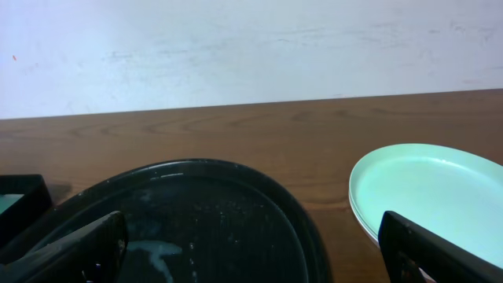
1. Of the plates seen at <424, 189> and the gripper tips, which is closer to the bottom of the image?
the gripper tips
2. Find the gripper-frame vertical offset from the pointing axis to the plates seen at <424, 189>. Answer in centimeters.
11 centimeters down
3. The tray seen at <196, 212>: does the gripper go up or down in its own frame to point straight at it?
down
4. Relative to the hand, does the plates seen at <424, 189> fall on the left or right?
right
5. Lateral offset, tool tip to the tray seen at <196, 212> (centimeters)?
7 centimeters left
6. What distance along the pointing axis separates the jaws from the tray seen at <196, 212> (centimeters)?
18 centimeters
